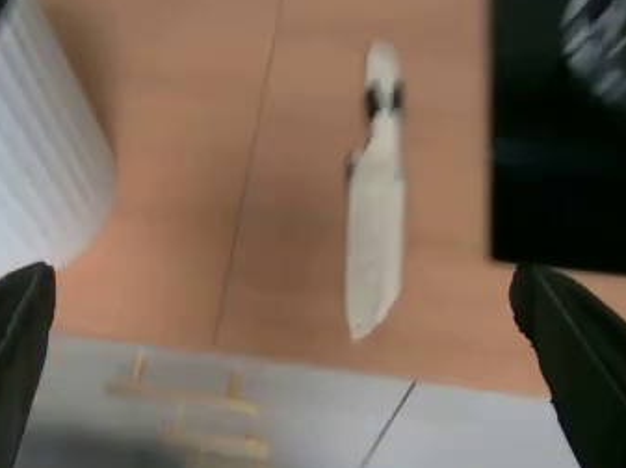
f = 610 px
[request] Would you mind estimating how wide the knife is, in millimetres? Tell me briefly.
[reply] roughly 41 millimeters
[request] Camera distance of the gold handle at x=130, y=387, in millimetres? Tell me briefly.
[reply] It's about 565 millimeters away.
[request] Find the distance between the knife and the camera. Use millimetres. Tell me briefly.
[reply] About 476 millimeters.
